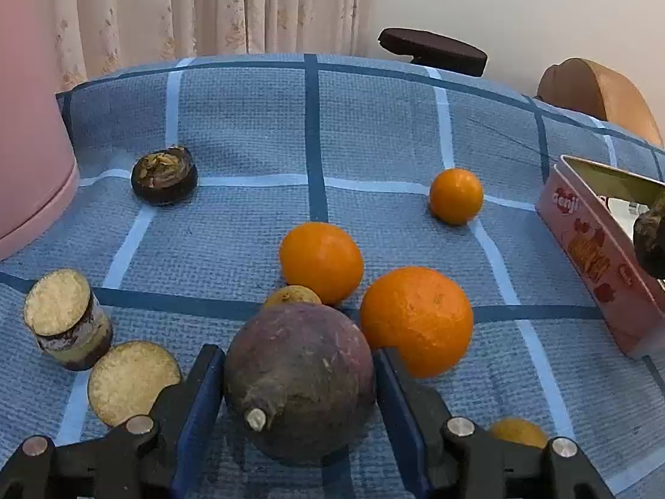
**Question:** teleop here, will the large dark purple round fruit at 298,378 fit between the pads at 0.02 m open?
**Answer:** No.

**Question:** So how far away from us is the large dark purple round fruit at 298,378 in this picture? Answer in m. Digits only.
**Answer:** 0.093

